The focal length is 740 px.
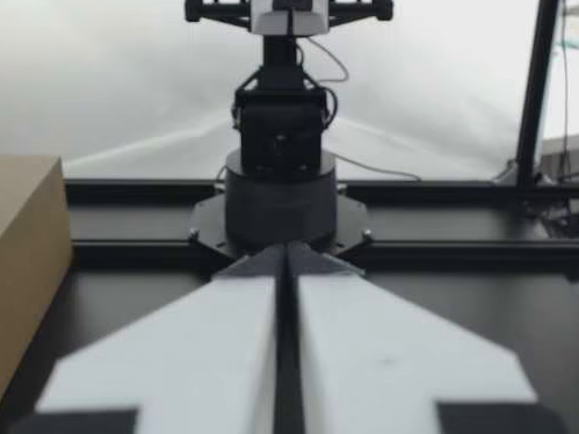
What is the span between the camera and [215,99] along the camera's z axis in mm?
1007

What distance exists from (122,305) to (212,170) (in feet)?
1.129

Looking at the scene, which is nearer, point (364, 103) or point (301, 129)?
point (301, 129)

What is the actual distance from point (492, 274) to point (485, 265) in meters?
0.020

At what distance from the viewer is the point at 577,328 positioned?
2.235 feet

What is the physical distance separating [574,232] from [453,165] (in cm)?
18.4

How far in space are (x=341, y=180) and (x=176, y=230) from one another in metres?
0.230

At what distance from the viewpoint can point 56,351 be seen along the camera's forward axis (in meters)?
0.648

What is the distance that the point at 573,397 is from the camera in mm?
596

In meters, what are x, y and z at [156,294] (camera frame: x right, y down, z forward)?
(-0.132, 0.076, 0.732)

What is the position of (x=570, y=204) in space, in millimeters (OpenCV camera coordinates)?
(364, -16, 957)

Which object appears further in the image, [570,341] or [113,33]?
[113,33]

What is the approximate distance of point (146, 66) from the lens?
3.144ft

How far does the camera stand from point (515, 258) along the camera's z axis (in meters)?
0.791

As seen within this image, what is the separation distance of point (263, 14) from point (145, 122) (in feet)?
1.498

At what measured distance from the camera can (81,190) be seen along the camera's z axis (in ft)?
3.060

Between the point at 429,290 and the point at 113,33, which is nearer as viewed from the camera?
the point at 429,290

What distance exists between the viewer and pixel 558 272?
0.773m

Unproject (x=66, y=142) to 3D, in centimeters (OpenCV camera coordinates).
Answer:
(-29.2, -9.8, 97.6)

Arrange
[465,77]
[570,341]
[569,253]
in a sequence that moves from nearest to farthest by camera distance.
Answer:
[570,341] → [569,253] → [465,77]

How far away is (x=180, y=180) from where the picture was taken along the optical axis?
0.954m

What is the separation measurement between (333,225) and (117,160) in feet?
1.178

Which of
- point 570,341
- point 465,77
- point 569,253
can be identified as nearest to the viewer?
point 570,341
